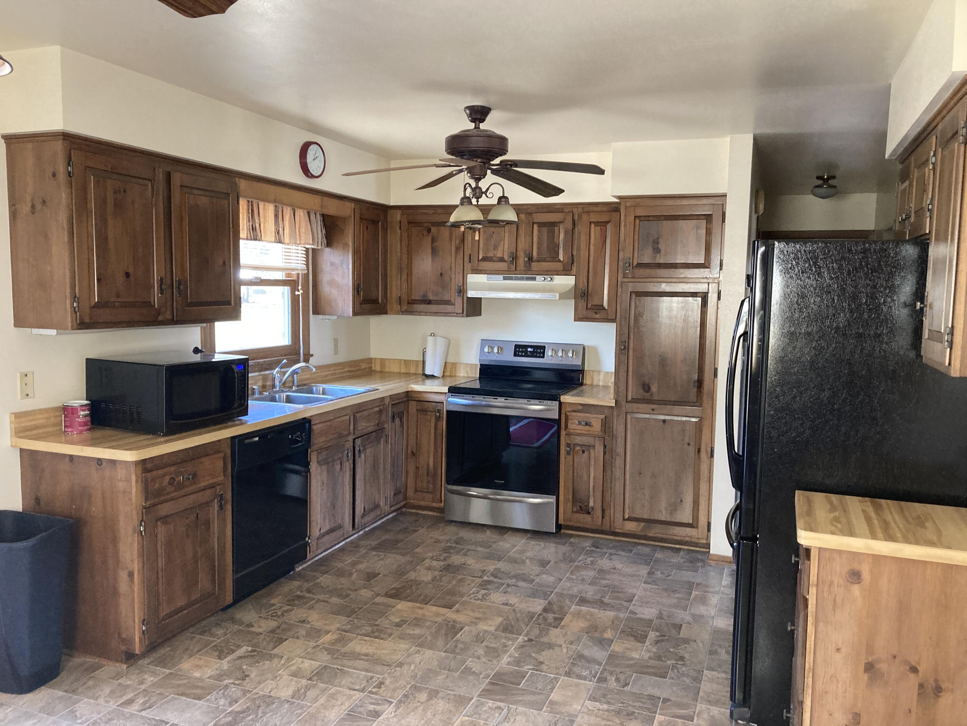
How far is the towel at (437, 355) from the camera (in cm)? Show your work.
Endpoints: (432, 333), (426, 375)
Actual size ~ 31.3 cm
Apparent size = sqrt((432 - 426)**2 + (375 - 333)**2) = 42 px
Focal length ~ 780 px
Depth = focal length * actual size / apparent size = 780 * 31.3 / 42 = 581.3 cm
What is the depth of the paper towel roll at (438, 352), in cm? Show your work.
Endpoints: (433, 332), (426, 375)
Actual size ~ 31.4 cm
Apparent size = sqrt((433 - 426)**2 + (375 - 332)**2) = 44 px
Depth = focal length * actual size / apparent size = 780 * 31.4 / 44 = 556.6 cm
